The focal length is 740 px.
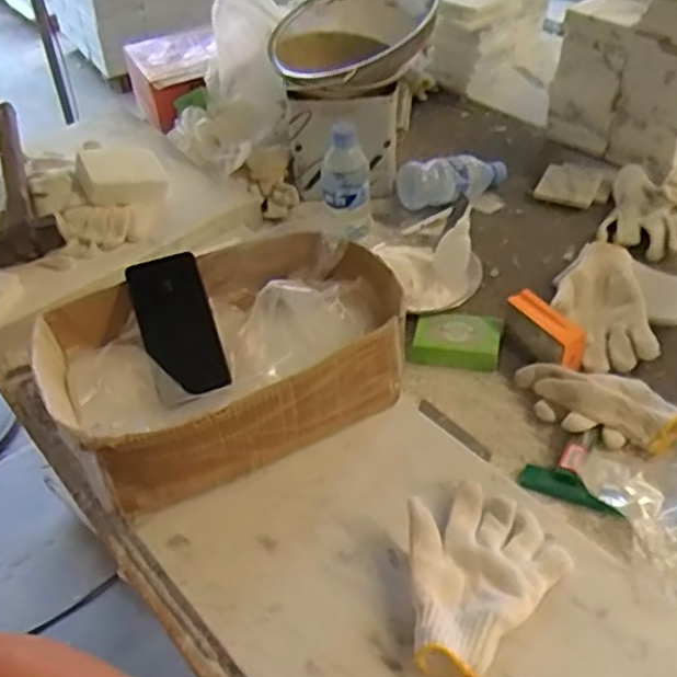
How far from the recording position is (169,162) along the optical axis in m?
1.05

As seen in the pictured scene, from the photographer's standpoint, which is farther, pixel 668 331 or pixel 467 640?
pixel 668 331

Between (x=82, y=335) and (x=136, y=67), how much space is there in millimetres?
574

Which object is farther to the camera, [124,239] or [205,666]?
[124,239]

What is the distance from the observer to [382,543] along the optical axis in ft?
2.21

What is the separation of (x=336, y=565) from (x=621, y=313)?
431 mm

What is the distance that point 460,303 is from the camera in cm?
88.5

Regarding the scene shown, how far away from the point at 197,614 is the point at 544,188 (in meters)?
0.70

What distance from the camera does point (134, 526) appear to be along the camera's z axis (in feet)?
2.27

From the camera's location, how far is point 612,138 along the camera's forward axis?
1.05m

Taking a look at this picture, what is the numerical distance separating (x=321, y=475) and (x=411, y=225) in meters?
0.42

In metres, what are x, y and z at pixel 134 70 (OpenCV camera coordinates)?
(-0.328, -0.429, 1.176)

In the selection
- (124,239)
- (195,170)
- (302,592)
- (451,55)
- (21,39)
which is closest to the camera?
(302,592)

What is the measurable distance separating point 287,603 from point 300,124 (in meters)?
0.62

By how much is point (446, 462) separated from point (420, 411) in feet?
0.23

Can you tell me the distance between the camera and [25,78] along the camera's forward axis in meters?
2.37

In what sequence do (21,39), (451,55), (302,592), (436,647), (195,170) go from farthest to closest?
1. (21,39)
2. (451,55)
3. (195,170)
4. (302,592)
5. (436,647)

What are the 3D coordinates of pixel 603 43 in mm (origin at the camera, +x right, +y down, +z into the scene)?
(348, -389, 1001)

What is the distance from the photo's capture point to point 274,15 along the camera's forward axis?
1.04m

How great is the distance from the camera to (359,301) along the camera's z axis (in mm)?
827

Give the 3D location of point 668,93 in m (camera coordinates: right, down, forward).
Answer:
(0.413, -0.307, 0.955)

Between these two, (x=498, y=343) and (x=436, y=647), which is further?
(x=498, y=343)

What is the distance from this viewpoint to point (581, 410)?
29.41 inches
